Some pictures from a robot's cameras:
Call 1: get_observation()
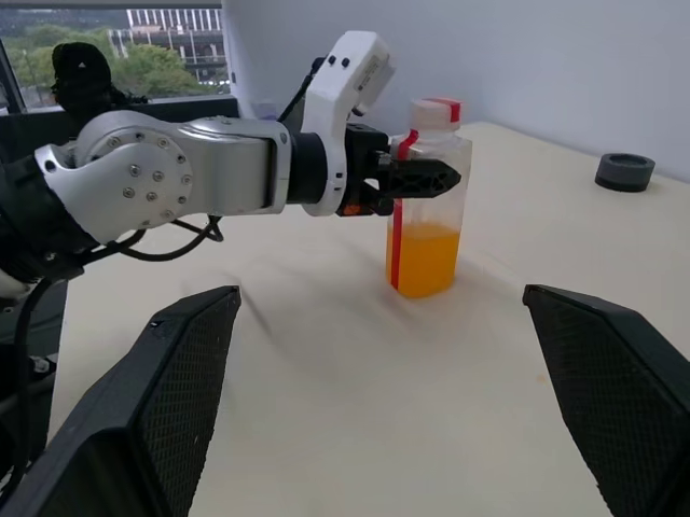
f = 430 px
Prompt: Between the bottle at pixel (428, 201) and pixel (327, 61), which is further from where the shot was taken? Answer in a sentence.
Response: The bottle at pixel (428, 201) sits farther back.

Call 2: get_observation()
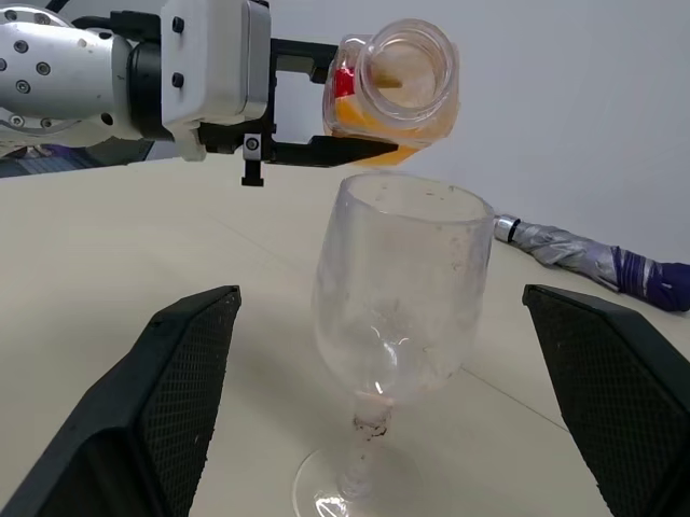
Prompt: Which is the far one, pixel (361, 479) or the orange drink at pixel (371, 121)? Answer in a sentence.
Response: Pixel (361, 479) is farther.

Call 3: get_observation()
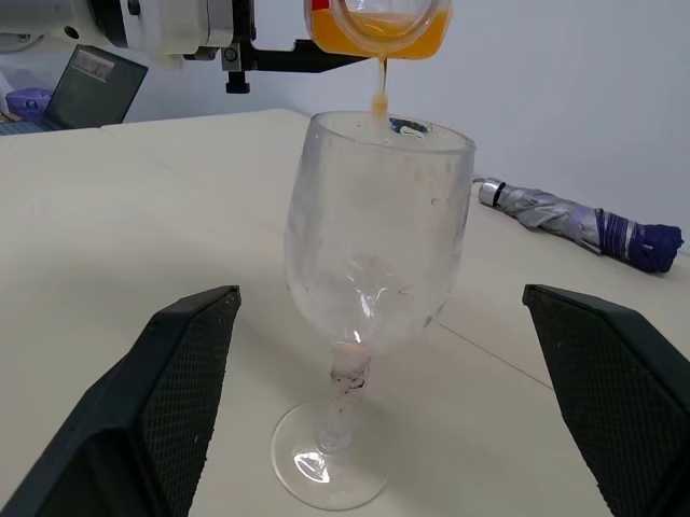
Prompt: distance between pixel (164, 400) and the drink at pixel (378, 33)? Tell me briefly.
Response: 14.3 cm

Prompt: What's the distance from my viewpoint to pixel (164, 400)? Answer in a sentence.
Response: Pixel (164, 400) sits about 6.4 cm away.

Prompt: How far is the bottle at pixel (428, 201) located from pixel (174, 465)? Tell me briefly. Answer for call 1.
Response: Close to 28.3 cm.

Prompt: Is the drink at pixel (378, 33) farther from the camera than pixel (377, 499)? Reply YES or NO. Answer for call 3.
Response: NO

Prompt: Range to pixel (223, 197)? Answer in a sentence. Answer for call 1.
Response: It's 25.0 cm away.

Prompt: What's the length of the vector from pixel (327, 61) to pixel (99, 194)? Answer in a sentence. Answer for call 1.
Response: They're about 15.5 cm apart.

